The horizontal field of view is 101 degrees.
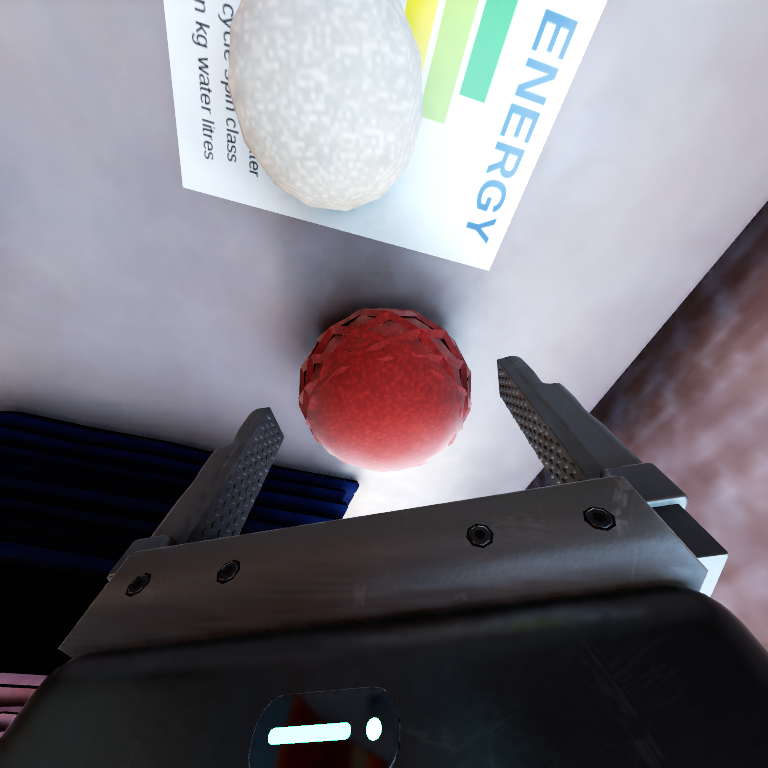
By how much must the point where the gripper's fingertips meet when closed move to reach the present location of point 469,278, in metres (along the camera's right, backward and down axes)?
(0.046, -0.011, -0.064)

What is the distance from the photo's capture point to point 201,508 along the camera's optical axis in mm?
102

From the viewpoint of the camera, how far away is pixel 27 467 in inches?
7.59

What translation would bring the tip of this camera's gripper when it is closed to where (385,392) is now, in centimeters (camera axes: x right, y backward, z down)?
(0.1, 2.8, -0.5)

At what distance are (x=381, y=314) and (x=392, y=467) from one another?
7.3 centimetres

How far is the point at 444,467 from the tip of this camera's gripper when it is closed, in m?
0.126

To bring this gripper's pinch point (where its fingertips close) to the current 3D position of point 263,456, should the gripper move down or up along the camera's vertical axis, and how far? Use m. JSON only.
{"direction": "down", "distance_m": 0.024}

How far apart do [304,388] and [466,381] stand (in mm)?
75

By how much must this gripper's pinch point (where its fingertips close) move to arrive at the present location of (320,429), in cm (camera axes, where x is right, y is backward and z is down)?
(-2.9, 1.0, 1.3)

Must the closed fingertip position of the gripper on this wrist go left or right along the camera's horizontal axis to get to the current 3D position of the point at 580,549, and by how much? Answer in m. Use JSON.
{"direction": "right", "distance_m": 0.033}

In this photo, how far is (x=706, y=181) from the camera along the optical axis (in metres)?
0.140

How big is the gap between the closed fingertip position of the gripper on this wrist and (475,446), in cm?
11.8

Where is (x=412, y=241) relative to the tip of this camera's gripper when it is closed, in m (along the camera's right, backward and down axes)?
(0.015, 0.000, -0.079)

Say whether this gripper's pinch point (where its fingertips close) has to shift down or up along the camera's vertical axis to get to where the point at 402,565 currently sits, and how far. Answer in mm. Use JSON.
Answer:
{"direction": "down", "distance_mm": 24}

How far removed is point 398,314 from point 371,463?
0.071 m

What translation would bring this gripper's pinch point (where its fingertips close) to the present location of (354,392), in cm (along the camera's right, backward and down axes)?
(-1.1, 2.7, -0.5)

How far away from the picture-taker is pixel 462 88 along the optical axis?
0.122 meters

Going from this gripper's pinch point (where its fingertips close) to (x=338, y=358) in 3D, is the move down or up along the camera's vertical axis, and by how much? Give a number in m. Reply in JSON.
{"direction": "up", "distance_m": 0.019}

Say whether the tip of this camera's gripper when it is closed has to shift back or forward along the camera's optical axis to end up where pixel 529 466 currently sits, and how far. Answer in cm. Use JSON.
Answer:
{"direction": "forward", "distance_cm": 9.9}

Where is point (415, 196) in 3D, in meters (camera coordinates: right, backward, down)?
(0.014, -0.144, -0.086)
